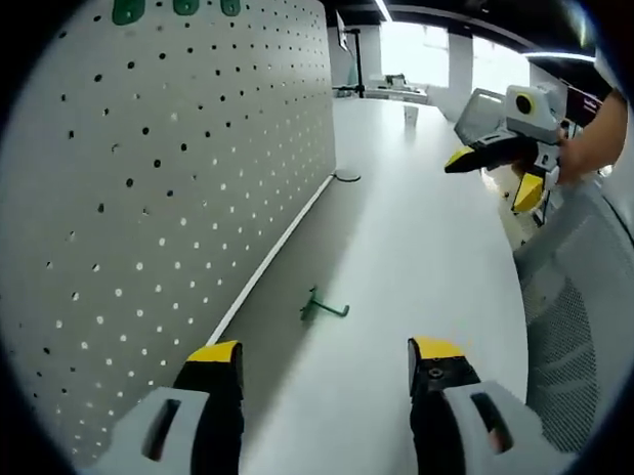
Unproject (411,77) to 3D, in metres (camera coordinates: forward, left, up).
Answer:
(3.916, -2.299, 4.013)

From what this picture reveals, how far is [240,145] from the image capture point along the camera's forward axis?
18.6 cm

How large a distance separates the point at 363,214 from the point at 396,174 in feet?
0.560

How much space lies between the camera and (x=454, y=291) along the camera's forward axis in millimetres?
217

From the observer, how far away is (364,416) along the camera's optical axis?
0.137 meters

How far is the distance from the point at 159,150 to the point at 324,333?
0.706 ft

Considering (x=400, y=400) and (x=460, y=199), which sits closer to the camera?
(x=400, y=400)

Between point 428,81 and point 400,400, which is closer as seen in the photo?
point 400,400

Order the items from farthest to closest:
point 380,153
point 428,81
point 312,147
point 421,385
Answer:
1. point 428,81
2. point 380,153
3. point 312,147
4. point 421,385

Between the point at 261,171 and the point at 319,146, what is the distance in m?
0.160

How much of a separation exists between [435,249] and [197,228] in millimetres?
288

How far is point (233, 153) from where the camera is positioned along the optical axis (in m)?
0.180

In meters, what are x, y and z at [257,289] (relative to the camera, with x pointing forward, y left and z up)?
(0.252, 0.072, -0.062)

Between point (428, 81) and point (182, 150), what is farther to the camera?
point (428, 81)

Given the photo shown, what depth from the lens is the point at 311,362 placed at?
7.13 inches

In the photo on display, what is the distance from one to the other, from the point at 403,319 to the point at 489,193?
0.385 meters

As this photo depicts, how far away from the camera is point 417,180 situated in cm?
41.3

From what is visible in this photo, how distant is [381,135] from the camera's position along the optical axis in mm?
660

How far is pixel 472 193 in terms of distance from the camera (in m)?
0.367

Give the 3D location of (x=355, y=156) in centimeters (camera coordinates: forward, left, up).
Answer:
(52.2, -9.8, 20.9)

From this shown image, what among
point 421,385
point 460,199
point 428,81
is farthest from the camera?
point 428,81

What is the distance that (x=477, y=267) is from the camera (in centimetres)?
23.6

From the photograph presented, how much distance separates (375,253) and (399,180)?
0.716ft
